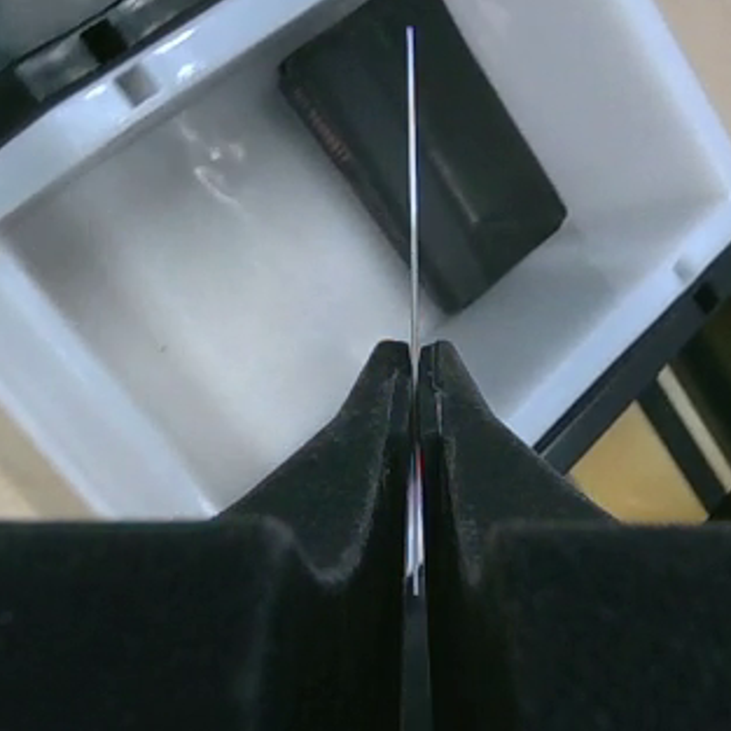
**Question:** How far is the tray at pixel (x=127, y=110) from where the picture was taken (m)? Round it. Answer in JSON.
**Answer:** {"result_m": 0.17}

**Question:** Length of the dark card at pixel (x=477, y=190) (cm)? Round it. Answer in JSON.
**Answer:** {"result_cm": 9}

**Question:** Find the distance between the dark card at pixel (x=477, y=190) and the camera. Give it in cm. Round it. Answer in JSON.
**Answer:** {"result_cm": 28}

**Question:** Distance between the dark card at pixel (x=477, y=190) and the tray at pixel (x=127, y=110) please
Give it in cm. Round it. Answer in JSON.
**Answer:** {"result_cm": 13}

